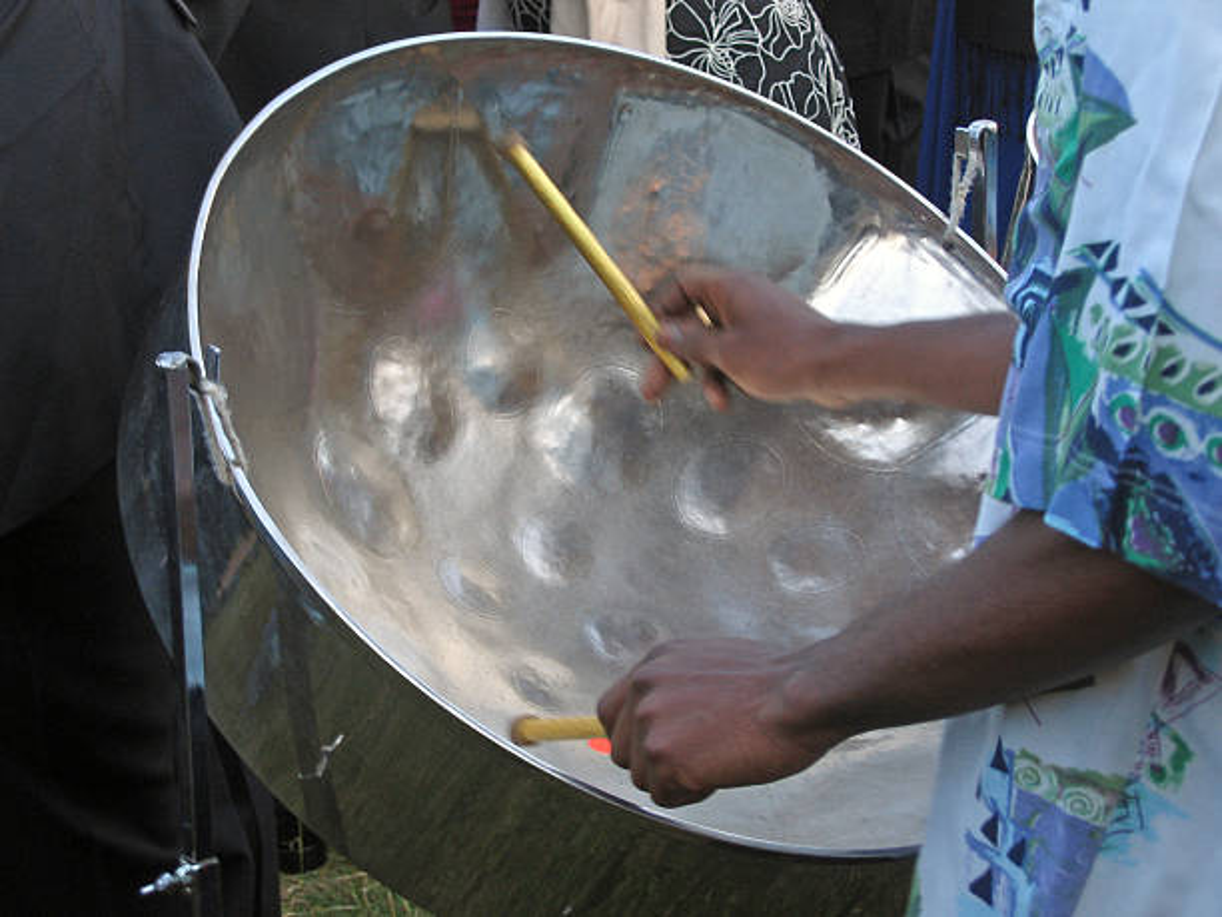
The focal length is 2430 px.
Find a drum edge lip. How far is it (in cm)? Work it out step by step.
Pixel: (336, 608)
Opposite edges: (372, 50), (671, 830)
Apparent span = √((671 - 372)² + (830 - 50)²) = 835 px
True span ≈ 45.4 cm
Distance from the camera = focal length · true span / apparent span = 2430 · 45.4 / 835 = 132.1 cm
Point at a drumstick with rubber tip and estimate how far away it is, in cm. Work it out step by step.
Pixel: (554, 730)
Opposite edges: (510, 732), (602, 728)
Apparent span = √((602 - 510)² + (732 - 728)²) = 92 px
True span ≈ 5.5 cm
Distance from the camera = focal length · true span / apparent span = 2430 · 5.5 / 92 = 145.3 cm
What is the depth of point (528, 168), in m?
1.77
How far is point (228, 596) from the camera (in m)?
1.38
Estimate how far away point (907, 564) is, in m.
1.68
